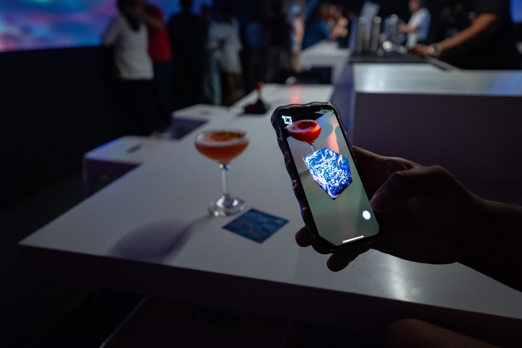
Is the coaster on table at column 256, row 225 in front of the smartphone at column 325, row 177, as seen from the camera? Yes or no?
No
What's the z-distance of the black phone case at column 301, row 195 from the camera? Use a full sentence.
From the lens, the black phone case at column 301, row 195 is about 37.4 centimetres away.
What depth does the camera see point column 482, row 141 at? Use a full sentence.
Looking through the camera, point column 482, row 141 is about 44.7 centimetres away.
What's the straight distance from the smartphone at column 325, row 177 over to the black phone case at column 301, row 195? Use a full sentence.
The distance separating the smartphone at column 325, row 177 and the black phone case at column 301, row 195 is roughly 3.1 centimetres.
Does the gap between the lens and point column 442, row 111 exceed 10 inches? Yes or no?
Yes
